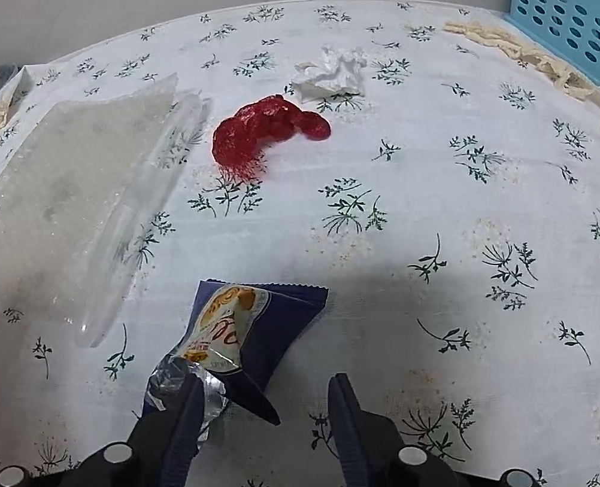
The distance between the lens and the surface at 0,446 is fifteen centimetres.
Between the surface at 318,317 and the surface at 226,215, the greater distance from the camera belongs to the surface at 226,215.
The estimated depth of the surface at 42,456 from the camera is fifteen centimetres.
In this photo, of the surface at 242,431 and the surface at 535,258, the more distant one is the surface at 535,258.
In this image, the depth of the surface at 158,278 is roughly twenty centimetres.
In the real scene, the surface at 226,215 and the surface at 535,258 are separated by nineteen centimetres, point to point.
